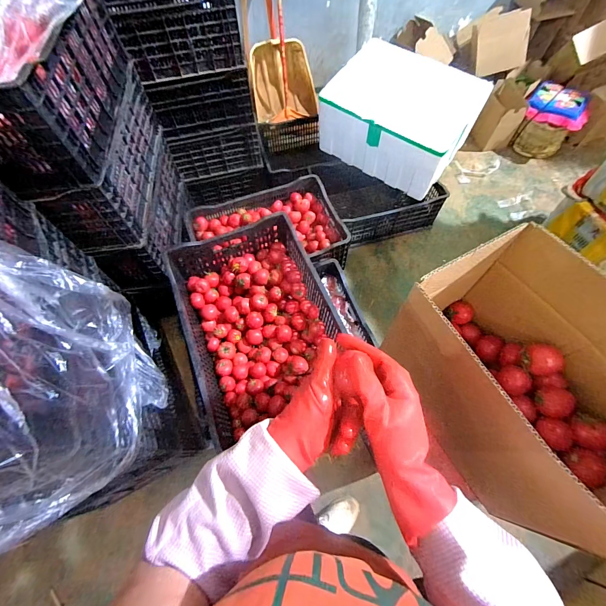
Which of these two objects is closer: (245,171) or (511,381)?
(511,381)

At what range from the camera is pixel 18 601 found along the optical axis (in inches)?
36.75

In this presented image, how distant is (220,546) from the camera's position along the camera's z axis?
0.311 m

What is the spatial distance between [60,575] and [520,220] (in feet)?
7.458

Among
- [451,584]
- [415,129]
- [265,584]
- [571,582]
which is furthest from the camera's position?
[415,129]

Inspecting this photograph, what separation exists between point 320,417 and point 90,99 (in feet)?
2.973

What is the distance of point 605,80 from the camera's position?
1570 millimetres

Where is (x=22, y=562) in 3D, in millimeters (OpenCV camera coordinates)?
(-884, 816, 984)

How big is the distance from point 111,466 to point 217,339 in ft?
1.356

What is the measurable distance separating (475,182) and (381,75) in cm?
76.2

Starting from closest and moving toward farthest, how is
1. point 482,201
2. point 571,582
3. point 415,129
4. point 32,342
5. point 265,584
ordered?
point 265,584
point 32,342
point 571,582
point 415,129
point 482,201

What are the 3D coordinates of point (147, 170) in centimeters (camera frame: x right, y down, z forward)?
(-50.7, -43.1, 101.8)

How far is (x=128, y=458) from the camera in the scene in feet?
2.041

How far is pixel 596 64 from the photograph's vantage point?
153.8 centimetres

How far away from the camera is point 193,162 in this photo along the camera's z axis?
4.677ft

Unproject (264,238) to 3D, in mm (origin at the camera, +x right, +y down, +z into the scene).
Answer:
(-126, -210, 1021)

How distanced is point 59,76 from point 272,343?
78.2 cm

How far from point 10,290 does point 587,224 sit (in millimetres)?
1720

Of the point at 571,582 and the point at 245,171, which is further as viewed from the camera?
the point at 245,171

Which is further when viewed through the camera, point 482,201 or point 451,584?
point 482,201

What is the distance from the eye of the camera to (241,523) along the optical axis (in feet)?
1.053

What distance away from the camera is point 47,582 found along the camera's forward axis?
959 millimetres

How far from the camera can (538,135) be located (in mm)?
1619
